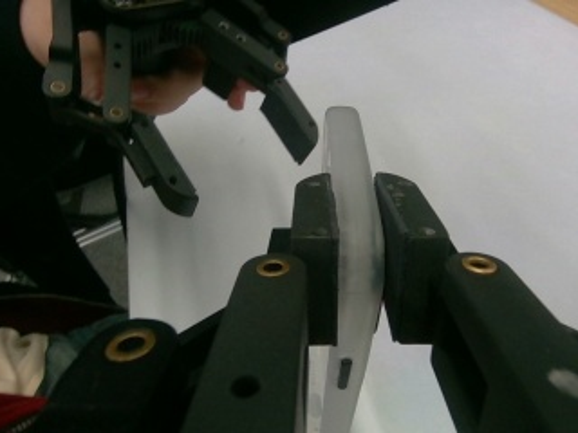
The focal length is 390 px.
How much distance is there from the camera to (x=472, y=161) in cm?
31.3

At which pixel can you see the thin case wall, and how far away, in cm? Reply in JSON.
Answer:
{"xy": [349, 181], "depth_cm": 10.4}

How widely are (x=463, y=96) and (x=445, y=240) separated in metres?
0.342

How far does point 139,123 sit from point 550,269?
0.833 ft

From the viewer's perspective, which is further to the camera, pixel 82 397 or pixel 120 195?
pixel 120 195

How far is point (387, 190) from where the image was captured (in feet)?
0.318

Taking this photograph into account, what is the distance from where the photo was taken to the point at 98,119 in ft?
0.548

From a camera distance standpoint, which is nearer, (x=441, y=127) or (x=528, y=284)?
(x=528, y=284)

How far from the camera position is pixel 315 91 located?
0.435 metres

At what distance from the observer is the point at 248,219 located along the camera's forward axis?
1.144 feet

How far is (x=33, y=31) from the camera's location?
225 millimetres

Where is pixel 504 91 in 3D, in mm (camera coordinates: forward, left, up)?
(352, -203, 119)

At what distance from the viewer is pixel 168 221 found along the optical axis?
0.377m

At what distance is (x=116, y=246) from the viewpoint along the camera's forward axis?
126.9 centimetres

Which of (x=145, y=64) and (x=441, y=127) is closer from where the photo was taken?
(x=145, y=64)

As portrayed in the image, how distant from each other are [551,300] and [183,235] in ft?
0.952

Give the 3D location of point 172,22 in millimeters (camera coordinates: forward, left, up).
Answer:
(192, 55, 93)

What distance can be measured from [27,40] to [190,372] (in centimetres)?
24.5
